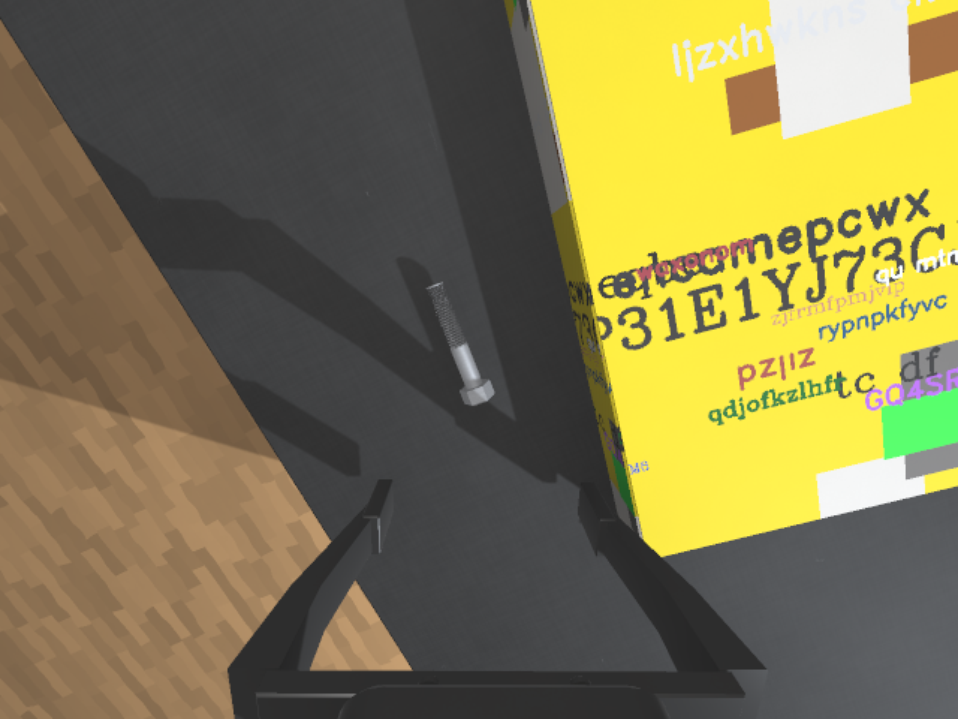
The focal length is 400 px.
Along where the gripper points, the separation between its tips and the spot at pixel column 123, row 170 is 1.5 cm.
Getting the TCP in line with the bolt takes 1.1 cm to the left and 6.8 cm up.
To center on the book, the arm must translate right.
